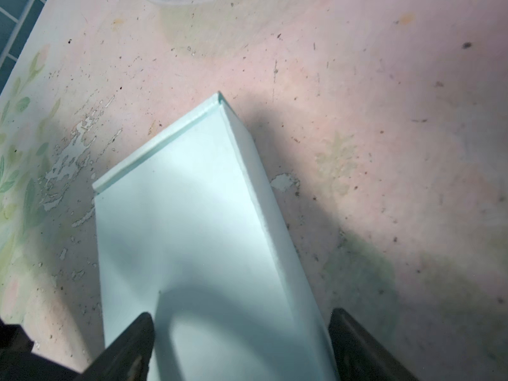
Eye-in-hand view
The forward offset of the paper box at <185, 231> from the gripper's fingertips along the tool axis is 2.1 centimeters.
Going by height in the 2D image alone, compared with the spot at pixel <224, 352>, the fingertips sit higher.
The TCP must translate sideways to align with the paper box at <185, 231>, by 2.3 centimeters to the left.
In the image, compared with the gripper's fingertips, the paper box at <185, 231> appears higher.
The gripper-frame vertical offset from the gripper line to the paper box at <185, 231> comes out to 3.0 centimeters up.
